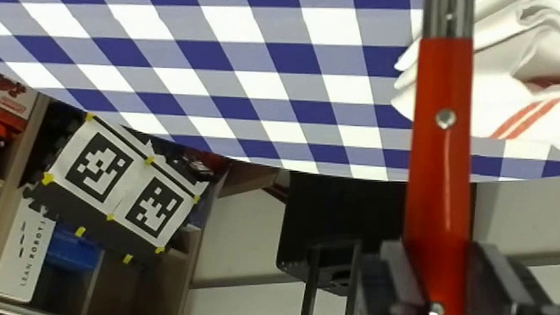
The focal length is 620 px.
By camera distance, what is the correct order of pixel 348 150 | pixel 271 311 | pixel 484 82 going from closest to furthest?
pixel 484 82 → pixel 348 150 → pixel 271 311

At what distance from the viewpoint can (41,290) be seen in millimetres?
2196

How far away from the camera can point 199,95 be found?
24.72 inches

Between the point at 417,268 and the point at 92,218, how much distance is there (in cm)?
210.7

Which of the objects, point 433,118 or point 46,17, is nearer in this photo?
point 433,118

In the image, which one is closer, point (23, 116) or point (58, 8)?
point (58, 8)

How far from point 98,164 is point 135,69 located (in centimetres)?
156.2

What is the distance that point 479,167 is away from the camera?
2.107 ft

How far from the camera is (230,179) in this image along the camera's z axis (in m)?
1.859

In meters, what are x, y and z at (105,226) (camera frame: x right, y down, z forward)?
(-0.601, 0.241, 2.182)

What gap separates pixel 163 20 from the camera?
529mm

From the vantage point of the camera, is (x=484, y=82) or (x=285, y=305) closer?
(x=484, y=82)

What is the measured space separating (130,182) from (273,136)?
5.232 ft

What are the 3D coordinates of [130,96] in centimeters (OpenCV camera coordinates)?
(-15.2, -6.2, 65.7)

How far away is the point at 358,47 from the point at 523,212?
55.80 inches

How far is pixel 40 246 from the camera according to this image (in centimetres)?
211.9

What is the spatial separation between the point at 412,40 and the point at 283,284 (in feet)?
6.190

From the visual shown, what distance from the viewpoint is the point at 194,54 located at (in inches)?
22.19

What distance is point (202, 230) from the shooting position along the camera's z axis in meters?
2.634

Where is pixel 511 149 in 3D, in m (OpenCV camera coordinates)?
(0.226, -0.008, 0.596)

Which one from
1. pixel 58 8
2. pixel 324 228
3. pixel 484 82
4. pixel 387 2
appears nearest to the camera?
pixel 484 82

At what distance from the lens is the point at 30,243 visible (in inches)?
82.57

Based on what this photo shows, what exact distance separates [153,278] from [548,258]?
61.84 inches
